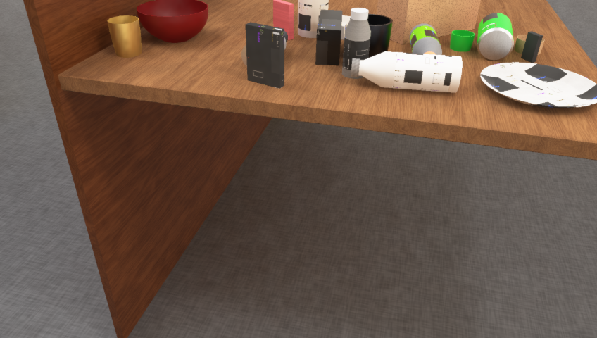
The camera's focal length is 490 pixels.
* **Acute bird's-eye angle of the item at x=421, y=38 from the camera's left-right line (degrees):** 83
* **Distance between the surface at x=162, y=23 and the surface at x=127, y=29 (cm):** 7.3
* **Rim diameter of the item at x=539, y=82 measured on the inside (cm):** 18.8
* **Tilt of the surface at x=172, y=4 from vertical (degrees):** 7
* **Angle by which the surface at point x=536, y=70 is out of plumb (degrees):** 63
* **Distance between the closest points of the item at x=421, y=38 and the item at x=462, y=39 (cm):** 3.7
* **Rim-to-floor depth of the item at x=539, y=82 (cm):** 1.3
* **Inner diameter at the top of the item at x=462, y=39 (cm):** 4.3
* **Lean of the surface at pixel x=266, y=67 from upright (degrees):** 0
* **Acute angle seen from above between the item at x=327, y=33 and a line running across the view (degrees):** 85
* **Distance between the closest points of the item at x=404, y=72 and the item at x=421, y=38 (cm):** 3.2
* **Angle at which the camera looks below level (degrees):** 33
